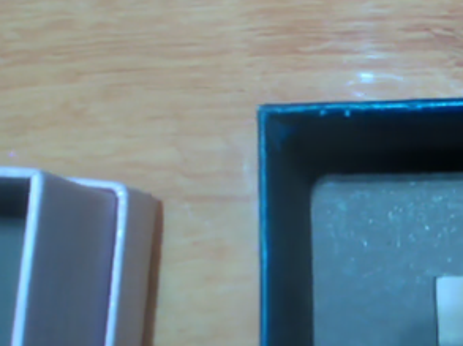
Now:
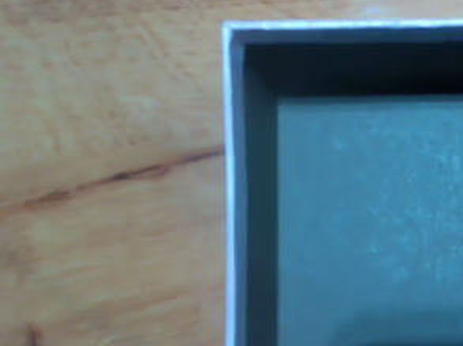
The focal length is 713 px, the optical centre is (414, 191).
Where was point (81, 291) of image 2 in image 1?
out of view
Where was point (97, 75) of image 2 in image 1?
out of view
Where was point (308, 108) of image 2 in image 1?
out of view
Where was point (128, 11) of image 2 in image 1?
out of view
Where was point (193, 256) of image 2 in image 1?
out of view
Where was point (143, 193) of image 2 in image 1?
out of view
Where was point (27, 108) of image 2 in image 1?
out of view
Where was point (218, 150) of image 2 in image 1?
out of view
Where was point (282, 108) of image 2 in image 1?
out of view
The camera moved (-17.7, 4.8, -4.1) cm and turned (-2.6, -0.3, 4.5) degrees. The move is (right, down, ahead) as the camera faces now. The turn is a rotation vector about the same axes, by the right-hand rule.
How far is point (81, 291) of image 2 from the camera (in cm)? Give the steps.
Match in image 1: out of view, so can't triangulate
Depth ~ 28.2 cm
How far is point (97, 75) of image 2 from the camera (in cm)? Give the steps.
Match in image 1: out of view, so can't triangulate
Depth ~ 29.0 cm
